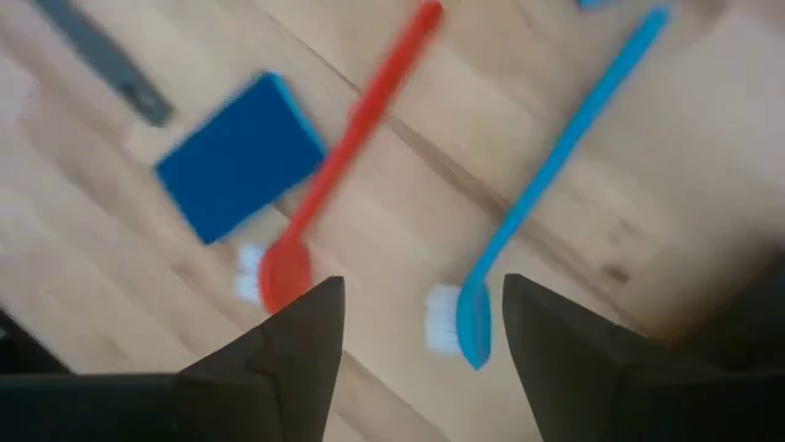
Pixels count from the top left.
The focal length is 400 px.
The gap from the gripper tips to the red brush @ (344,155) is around 14 centimetres.
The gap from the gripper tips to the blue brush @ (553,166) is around 12 centimetres.
